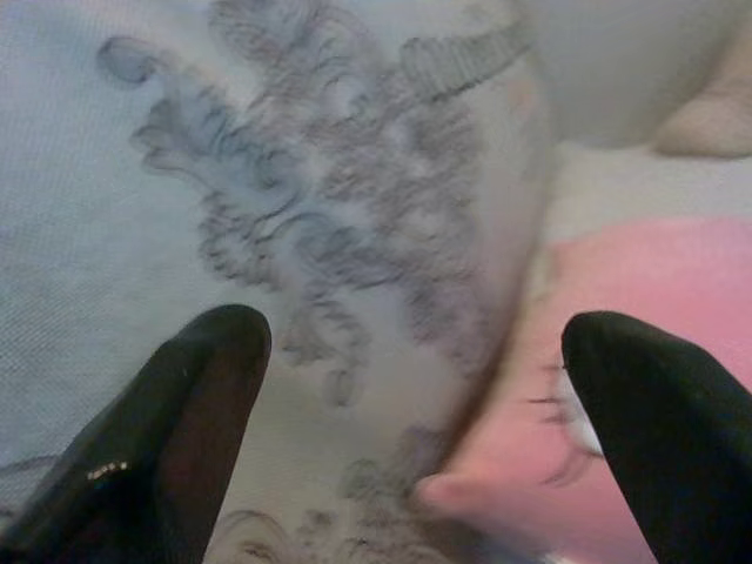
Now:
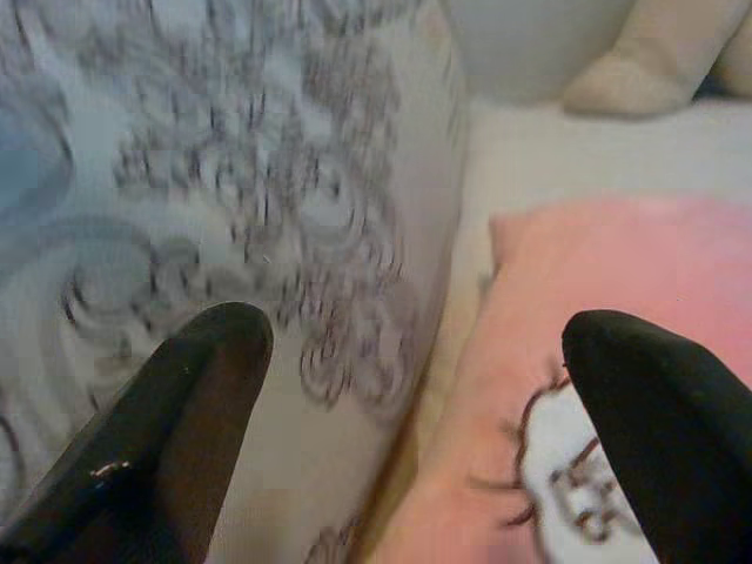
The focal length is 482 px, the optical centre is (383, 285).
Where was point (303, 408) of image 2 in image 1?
[403, 340]
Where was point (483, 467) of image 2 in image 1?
[526, 396]
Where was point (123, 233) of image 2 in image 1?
[314, 219]
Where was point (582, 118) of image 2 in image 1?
[671, 158]
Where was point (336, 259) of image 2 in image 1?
[427, 253]
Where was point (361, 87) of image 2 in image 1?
[449, 139]
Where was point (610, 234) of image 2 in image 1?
[651, 247]
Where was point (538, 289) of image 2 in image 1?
[585, 286]
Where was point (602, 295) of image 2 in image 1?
[634, 289]
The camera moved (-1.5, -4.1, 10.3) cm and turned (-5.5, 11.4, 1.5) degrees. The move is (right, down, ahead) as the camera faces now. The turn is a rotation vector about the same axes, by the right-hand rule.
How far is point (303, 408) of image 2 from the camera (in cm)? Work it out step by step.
Same point in image 1: (403, 340)
Lens distortion: small
Without the rotation = (403, 340) rotated by (5.5, -11.4, -1.5) degrees = (307, 294)
Shift in y = 294 − 408 = -114 px
Pixels from centre = 294 − 285 = 9 px
Depth = (focal length × move down − pixels from centre × move ahead) ÷ shift = (482 × (-4.1) − 9 × 10.3) ÷ (-114) = (-1976.2 − 92.7) ÷ (-114) = -2068.9 ÷ (-114) = 18.1 cm
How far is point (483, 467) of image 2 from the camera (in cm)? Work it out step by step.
Same point in image 1: (526, 396)
Lens distortion: small
Without the rotation = (526, 396) rotated by (5.5, -11.4, -1.5) degrees = (427, 342)
Shift in y = 342 − 467 = -125 px
Pixels from centre = 342 − 285 = 57 px
Depth = (focal length × move down − pixels from centre × move ahead) ÷ shift = (482 × (-4.1) − 57 × 10.3) ÷ (-125) = (-1976.2 − 587.1) ÷ (-125) = -2563.3 ÷ (-125) = 20.5 cm
